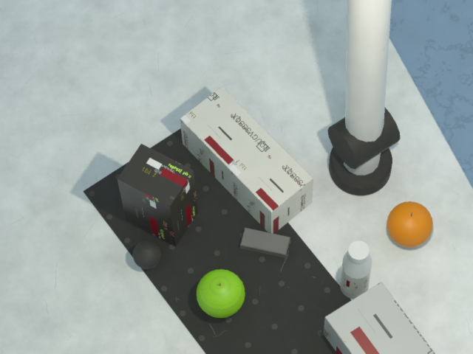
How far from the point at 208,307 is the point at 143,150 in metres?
0.25

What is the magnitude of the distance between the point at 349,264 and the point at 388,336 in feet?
0.39

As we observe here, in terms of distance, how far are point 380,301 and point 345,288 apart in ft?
0.26

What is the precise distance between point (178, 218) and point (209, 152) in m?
0.12

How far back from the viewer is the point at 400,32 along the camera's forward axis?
11.562 feet

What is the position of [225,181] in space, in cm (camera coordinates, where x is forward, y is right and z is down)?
(242.6, -1.7, 0.6)

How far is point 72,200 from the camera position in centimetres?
245.3

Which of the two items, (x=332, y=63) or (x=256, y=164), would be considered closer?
(x=256, y=164)

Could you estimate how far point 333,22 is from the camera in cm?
258.3

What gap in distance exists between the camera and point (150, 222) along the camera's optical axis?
7.806 feet

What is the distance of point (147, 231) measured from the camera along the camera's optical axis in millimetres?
2421

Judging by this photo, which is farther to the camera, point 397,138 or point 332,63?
point 332,63

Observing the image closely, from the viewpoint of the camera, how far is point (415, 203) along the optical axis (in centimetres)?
237.6

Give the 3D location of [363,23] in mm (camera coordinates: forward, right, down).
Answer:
(2046, 165, -201)

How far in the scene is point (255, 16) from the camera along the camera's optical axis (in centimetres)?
259.1

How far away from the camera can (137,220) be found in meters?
2.40
